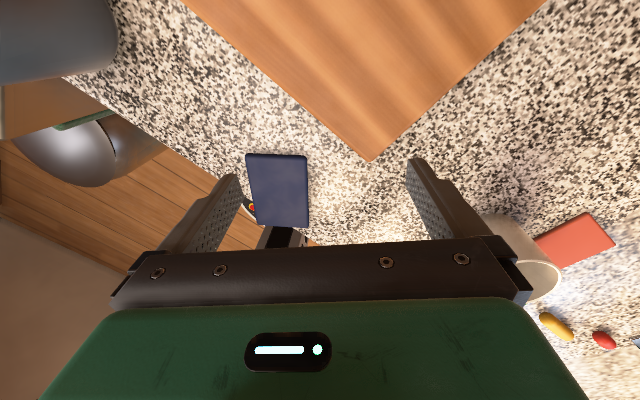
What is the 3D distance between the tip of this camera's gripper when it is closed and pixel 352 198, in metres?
0.218

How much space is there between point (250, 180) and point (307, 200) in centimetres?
9.0

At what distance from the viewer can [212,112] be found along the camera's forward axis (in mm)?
324

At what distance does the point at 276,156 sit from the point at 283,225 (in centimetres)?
12.3

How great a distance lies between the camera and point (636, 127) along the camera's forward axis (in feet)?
0.924

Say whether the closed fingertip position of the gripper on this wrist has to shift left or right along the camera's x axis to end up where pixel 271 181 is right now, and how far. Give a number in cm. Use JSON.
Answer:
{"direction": "left", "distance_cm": 7.2}

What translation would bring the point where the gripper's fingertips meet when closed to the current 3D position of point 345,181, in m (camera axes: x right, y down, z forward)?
(0.037, -0.013, 0.197)

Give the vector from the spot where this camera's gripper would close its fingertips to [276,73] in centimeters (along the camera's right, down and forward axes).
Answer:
(-4.9, -12.7, 10.9)

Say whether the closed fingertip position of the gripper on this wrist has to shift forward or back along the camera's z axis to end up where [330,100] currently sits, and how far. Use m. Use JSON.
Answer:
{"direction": "forward", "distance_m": 0.119}

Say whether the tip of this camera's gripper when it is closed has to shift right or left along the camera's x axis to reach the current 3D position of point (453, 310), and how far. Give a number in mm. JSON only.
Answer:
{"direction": "right", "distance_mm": 30}

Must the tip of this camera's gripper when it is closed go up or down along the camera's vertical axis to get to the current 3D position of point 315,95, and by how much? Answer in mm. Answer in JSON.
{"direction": "up", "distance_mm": 106}

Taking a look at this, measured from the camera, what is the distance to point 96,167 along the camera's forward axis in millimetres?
787

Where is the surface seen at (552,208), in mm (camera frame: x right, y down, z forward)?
(333, 12, 351)

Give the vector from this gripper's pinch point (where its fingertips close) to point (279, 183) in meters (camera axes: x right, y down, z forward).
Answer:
(-0.060, -0.010, 0.197)

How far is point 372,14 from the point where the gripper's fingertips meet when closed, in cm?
18.6

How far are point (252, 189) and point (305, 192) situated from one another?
0.081 m

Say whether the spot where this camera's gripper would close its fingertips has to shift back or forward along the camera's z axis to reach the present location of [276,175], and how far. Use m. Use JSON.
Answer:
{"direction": "forward", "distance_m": 0.189}

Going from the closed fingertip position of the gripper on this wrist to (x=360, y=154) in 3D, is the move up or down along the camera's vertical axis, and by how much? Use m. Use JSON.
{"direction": "up", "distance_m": 0.045}

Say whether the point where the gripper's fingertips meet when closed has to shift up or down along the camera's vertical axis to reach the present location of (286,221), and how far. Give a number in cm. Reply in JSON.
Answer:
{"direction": "down", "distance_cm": 4.9}

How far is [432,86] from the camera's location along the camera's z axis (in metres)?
0.264
